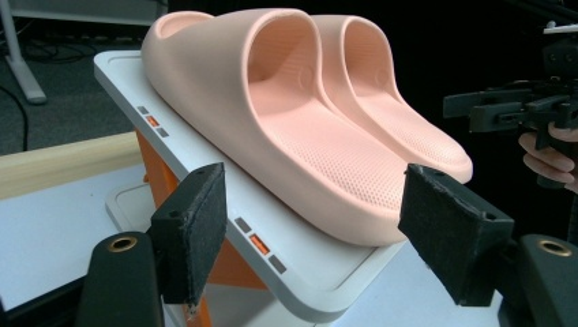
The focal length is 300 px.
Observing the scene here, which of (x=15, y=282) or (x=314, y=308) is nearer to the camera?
(x=314, y=308)

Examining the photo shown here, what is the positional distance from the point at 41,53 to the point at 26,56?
0.263 ft

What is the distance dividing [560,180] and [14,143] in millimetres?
1615

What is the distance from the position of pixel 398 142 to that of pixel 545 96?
0.654 feet

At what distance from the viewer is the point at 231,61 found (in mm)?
171

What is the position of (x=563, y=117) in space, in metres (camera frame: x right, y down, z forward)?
(0.238, -0.039, 0.253)

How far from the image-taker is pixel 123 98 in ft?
0.666

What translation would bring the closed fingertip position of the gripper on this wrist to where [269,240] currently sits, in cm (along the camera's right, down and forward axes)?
(-2.0, 3.3, 3.8)

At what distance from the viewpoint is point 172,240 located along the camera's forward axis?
0.057 metres

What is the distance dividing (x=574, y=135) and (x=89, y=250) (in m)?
0.487

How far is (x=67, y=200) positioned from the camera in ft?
1.043

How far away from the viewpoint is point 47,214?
29.9 cm

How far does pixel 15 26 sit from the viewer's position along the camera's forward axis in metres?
1.589

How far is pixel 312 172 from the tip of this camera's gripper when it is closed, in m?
0.045

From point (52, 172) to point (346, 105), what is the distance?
366mm

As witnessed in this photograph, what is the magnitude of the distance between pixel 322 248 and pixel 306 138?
0.064 metres

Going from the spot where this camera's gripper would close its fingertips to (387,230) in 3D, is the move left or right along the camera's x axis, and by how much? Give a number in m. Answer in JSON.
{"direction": "right", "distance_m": 0.041}

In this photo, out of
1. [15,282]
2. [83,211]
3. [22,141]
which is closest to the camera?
[15,282]

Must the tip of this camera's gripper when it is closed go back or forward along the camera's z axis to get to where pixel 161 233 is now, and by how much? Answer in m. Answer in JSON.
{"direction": "back", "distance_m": 0.056}

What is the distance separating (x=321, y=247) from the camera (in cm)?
15.9

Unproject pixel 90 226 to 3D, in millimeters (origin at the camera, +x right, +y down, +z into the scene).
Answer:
(-205, 66, 304)

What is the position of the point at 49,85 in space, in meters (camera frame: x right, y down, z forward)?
(-1.208, -0.396, 1.487)

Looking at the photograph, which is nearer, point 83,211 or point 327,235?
point 327,235

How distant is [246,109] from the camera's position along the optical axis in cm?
17.0

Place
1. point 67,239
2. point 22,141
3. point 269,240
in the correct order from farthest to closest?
point 22,141, point 67,239, point 269,240

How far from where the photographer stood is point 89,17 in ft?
5.341

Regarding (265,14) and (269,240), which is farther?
(265,14)
